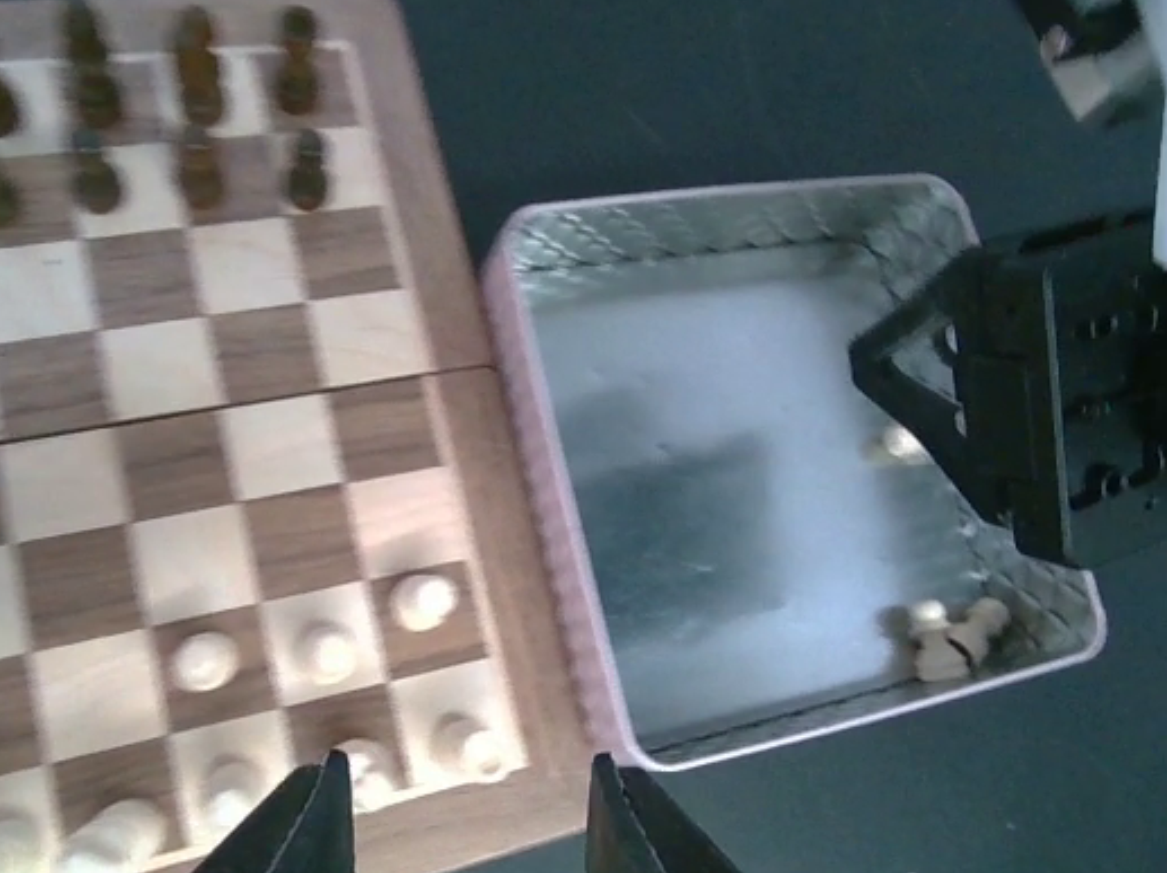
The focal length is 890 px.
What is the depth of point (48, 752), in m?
0.229
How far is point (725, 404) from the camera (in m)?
0.320
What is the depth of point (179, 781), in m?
0.234
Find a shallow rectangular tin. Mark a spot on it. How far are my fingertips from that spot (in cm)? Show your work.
Where the fingertips would meet: pixel (474, 811), depth ≈ 9.6 cm
Shallow rectangular tin: pixel (739, 556), depth ≈ 30.8 cm
Ahead = object depth - fingertip depth = 30.8 - 9.6 = 21.2 cm
Right of the fingertips ≈ 9.4 cm
Down from the fingertips ≈ -1.6 cm
Distance = √(ahead² + right² + down²) = √(21.2² + 9.4² + (-1.6)²) = 23.2 cm
